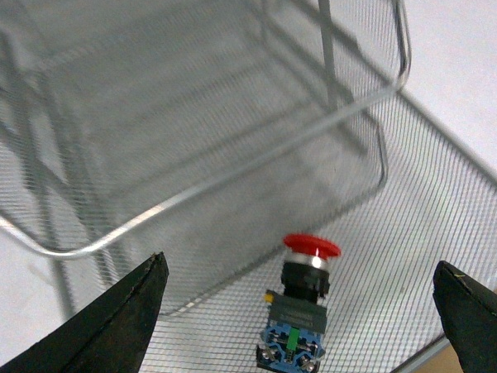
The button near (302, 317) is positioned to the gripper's right.
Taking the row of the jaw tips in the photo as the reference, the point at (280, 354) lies below it.
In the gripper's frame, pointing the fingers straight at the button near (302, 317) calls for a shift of 1 centimetre right and 10 centimetres down.
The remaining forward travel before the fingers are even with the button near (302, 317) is 6 centimetres.
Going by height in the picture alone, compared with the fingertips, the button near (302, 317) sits lower.
